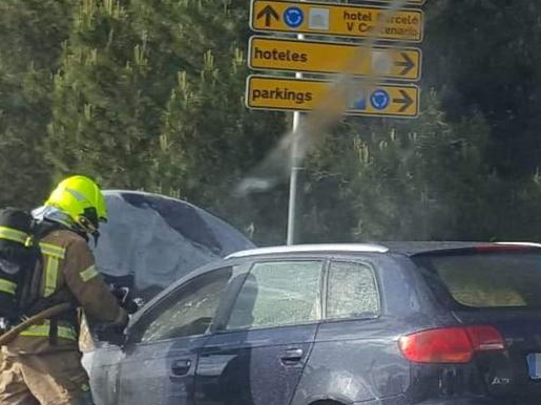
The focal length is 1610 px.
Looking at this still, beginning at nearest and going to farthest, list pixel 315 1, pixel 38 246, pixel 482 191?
1. pixel 38 246
2. pixel 315 1
3. pixel 482 191

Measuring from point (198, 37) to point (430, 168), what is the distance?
2.51 meters

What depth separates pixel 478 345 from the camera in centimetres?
704

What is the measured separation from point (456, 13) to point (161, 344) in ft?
25.5

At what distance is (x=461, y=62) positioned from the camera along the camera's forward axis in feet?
50.9

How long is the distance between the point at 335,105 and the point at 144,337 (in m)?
3.79

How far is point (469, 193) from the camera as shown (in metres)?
14.8

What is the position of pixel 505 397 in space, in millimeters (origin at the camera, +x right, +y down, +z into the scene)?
(1038, 860, 7066)

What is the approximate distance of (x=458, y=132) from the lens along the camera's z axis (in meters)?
14.9

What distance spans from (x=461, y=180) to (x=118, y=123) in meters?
3.37

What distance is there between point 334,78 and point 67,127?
4721mm

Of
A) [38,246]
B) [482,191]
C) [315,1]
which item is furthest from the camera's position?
[482,191]

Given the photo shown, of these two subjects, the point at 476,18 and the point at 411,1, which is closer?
the point at 411,1

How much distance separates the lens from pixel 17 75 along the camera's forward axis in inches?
694

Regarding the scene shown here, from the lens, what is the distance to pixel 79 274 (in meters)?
8.01

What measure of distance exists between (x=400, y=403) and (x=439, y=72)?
861 cm

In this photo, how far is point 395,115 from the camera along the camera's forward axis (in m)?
12.0

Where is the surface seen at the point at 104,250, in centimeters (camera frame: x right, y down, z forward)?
(-108, 31, 1052)

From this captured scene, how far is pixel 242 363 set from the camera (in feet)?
26.2

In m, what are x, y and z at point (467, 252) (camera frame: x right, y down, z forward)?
(0.95, 0.24, 7.68)

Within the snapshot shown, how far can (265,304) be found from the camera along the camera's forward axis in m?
8.15

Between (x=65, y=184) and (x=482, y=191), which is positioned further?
(x=482, y=191)
